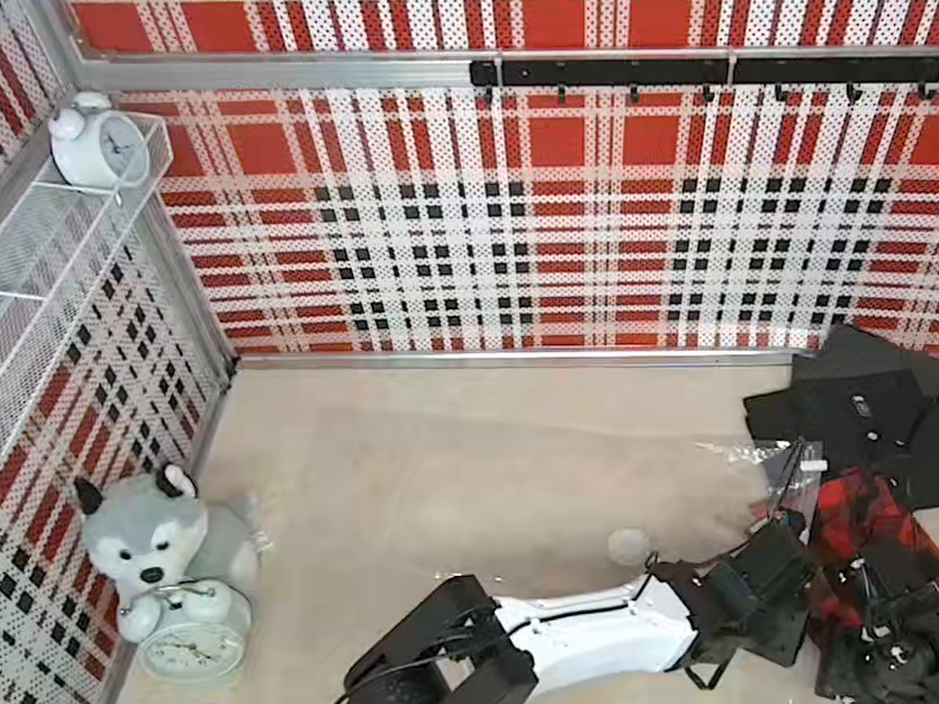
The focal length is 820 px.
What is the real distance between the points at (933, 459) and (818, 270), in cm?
31.7
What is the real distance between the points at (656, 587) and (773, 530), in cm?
12.6
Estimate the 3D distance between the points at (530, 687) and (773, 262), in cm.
83.7
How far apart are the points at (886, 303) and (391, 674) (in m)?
0.971
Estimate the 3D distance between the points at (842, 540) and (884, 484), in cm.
10.1
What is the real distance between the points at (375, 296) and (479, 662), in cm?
78.9
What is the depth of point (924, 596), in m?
0.697
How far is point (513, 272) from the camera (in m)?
1.185
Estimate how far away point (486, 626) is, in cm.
54.7
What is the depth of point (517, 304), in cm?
123.5
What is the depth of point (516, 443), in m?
1.140
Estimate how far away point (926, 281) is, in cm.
119.5
